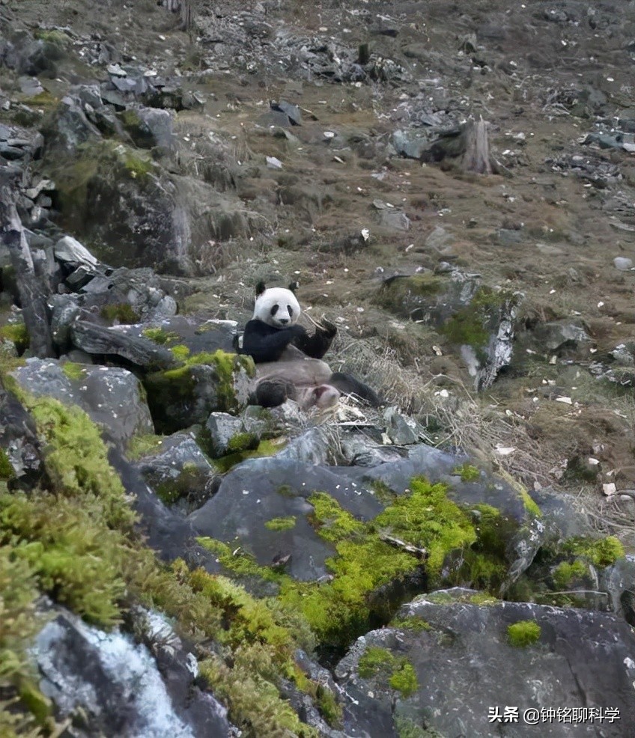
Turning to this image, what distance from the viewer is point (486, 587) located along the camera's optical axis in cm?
377

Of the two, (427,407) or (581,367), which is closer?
(427,407)

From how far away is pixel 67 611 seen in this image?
1.67 metres

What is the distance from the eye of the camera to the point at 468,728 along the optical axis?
8.99 feet

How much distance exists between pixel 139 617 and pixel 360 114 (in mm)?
15802

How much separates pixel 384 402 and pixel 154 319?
213 centimetres

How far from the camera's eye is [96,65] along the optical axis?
47.9 feet

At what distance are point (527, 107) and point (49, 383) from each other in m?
16.3

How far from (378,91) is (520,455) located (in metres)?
13.4

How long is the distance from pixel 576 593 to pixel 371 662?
1470mm

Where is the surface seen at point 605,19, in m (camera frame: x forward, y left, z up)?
(22.72, -8.39, 10.20)

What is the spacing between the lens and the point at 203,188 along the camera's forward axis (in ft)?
35.8

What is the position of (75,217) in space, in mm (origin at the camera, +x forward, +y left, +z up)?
(9680, 3007, 1882)

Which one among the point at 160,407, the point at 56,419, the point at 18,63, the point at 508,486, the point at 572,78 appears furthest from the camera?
the point at 572,78

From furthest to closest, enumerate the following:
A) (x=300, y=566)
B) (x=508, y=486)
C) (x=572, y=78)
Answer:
(x=572, y=78)
(x=508, y=486)
(x=300, y=566)

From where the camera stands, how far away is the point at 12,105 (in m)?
11.4

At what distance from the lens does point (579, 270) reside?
10.6 m

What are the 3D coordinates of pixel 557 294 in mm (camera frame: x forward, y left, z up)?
(9883, -3042, 944)

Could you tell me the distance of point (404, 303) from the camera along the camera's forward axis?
912cm

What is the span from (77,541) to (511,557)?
8.68 feet

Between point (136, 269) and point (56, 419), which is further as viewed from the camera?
point (136, 269)

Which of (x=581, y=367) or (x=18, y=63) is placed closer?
(x=581, y=367)

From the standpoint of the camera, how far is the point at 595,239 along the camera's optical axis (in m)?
12.0
